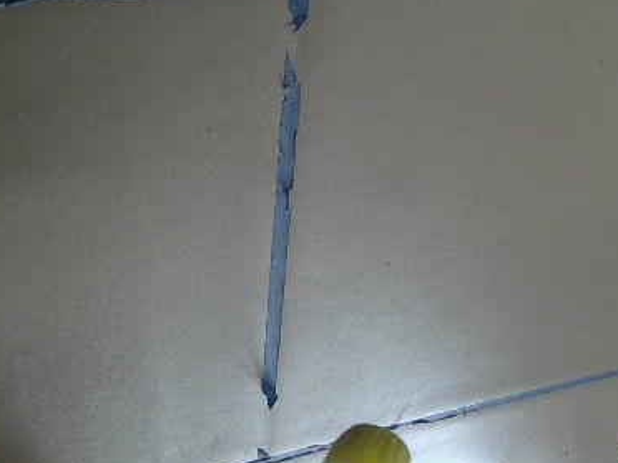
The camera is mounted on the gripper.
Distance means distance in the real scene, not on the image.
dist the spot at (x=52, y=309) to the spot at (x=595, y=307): 16 in
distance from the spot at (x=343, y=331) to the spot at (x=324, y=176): 5 in
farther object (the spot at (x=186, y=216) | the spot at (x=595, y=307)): The spot at (x=595, y=307)
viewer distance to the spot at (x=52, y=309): 16 in
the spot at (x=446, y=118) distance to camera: 17 in
